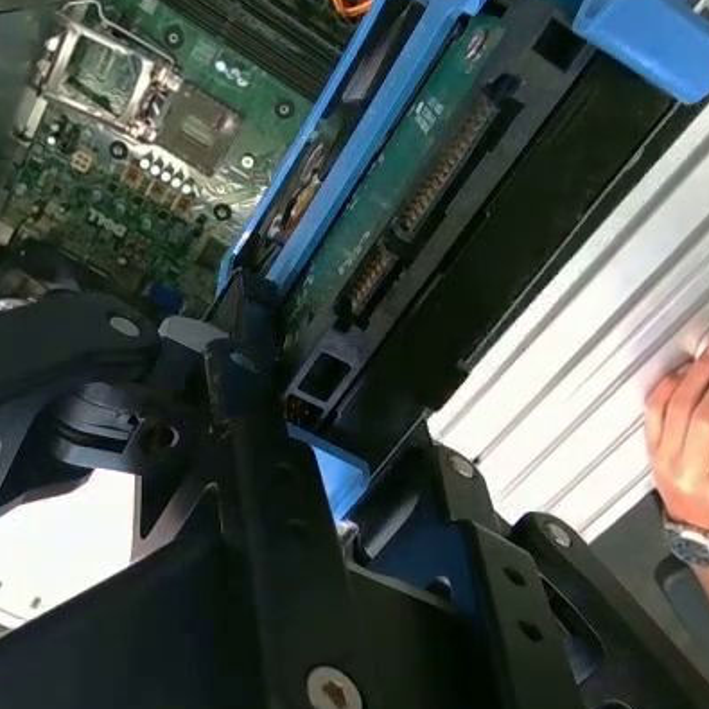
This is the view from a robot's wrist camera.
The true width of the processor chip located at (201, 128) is 0.040 m.
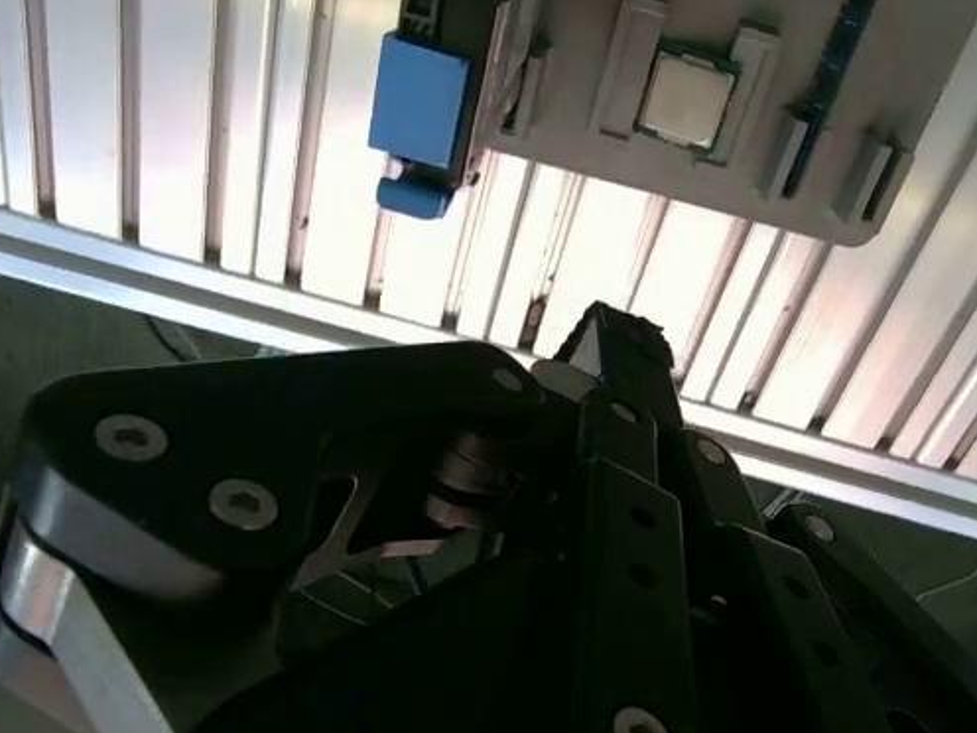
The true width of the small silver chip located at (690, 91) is 0.032 m.
